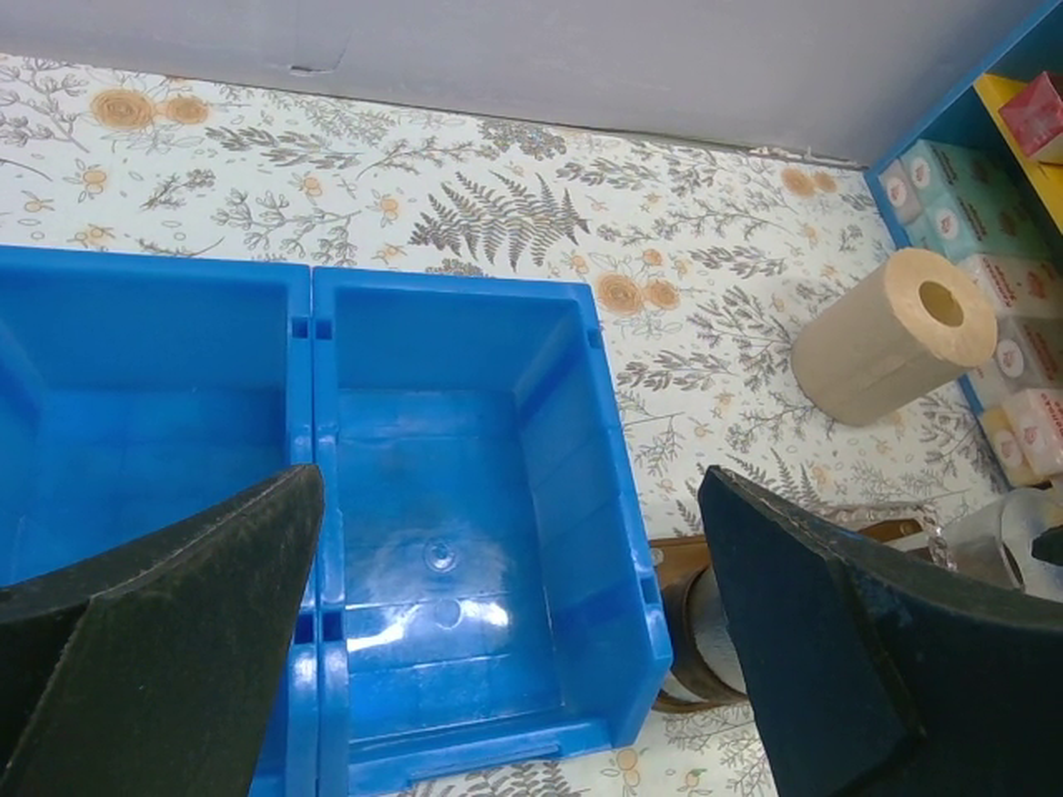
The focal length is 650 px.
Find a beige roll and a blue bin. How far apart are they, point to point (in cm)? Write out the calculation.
Beige roll: at (914, 327), depth ≈ 45.7 cm
Blue bin: at (495, 635), depth ≈ 38.0 cm
Offset in the image plane ≈ 34.9 cm
Depth offset = 45.7 - 38.0 = 7.7 cm
Straight-line distance = sqrt(offset in the image plane^2 + depth offset^2) = sqrt(34.9^2 + 7.7^2) = 35.7 cm
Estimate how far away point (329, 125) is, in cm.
51.0
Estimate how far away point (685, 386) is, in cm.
50.8
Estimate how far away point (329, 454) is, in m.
0.28
